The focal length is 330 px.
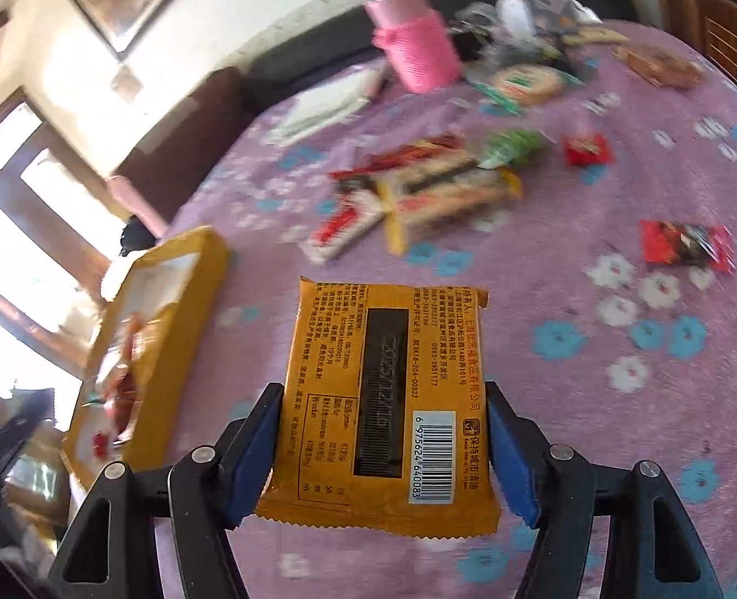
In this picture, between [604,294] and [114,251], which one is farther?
[114,251]

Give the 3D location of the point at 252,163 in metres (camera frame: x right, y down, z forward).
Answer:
(-0.196, -0.228, 0.500)

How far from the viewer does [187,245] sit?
375 millimetres

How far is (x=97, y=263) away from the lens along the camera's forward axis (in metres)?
2.401

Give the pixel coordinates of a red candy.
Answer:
[686,245]

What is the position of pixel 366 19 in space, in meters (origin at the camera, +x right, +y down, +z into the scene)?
(-0.024, -1.215, 1.057)

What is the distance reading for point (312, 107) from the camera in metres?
0.514

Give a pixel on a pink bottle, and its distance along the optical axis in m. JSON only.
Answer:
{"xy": [413, 49], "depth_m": 0.313}

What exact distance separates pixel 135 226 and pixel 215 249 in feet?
6.061

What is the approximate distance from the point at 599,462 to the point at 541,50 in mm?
425

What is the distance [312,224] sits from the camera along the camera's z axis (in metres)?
0.308

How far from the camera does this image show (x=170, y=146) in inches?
47.46

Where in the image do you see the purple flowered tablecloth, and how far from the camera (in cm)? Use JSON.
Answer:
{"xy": [639, 360], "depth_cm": 12.2}

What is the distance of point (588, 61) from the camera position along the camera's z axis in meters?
0.265

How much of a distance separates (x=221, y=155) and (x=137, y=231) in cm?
74.1

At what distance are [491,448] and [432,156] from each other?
0.230 m

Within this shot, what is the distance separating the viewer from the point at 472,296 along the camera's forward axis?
0.113 metres

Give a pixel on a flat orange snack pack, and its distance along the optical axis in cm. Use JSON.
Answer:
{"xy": [388, 388], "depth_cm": 9.8}

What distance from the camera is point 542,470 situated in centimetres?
6.4

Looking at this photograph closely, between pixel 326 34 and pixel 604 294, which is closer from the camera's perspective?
pixel 604 294

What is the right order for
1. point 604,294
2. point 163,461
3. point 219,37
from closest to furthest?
1. point 604,294
2. point 163,461
3. point 219,37
